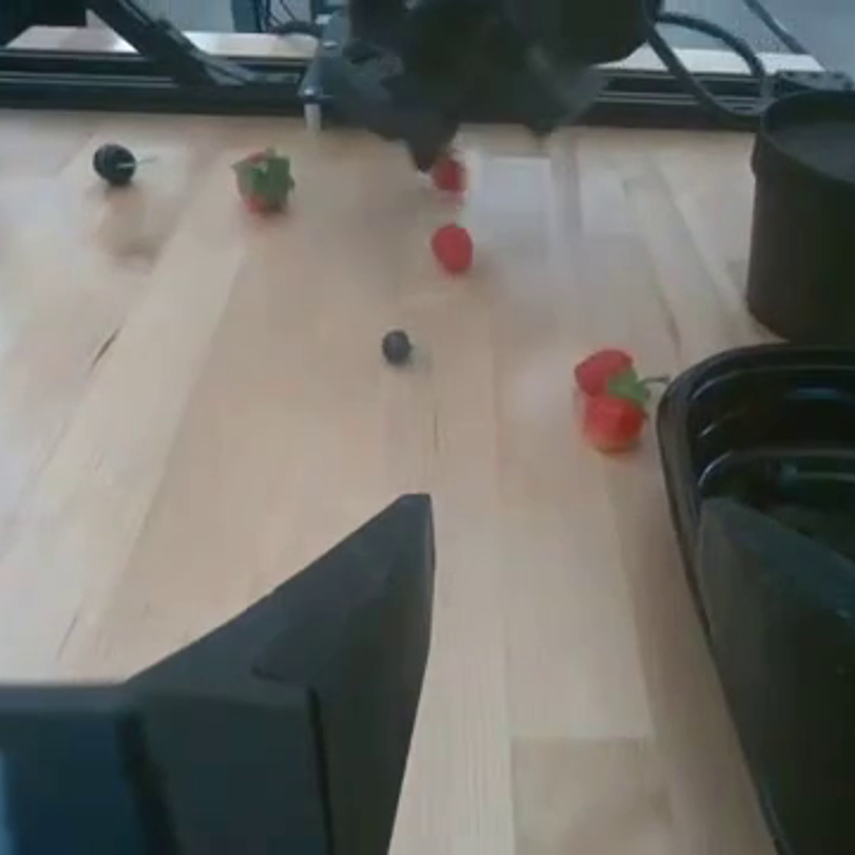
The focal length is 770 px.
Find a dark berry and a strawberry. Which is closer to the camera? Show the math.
Dark berry: at (395, 343), depth ≈ 37.8 cm
Strawberry: at (264, 179), depth ≈ 47.4 cm
Compare the depths: 37.8 < 47.4
Answer: dark berry
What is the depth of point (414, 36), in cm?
40.3
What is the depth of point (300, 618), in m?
0.07
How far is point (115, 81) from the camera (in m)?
0.59
